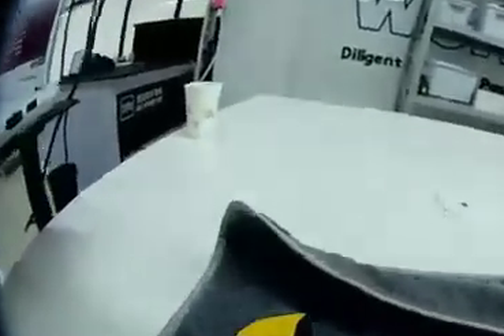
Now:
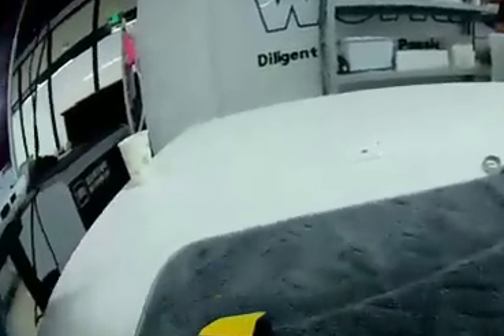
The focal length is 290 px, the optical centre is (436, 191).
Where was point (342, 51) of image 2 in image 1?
[426, 71]
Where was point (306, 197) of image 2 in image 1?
[403, 243]
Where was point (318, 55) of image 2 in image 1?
[402, 67]
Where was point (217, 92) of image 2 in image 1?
[293, 67]
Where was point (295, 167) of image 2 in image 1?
[386, 195]
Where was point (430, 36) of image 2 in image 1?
out of view
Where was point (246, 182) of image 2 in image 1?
[327, 193]
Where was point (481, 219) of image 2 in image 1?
out of view
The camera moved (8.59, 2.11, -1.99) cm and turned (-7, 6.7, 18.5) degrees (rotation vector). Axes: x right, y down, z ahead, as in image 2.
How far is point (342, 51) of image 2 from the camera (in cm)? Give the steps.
In image 1: (426, 71)
Lens distortion: too large to triangulate
Depth ≈ 202.4 cm
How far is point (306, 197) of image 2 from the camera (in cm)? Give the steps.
In image 1: (403, 243)
Lens distortion: too large to triangulate
Depth ≈ 27.9 cm
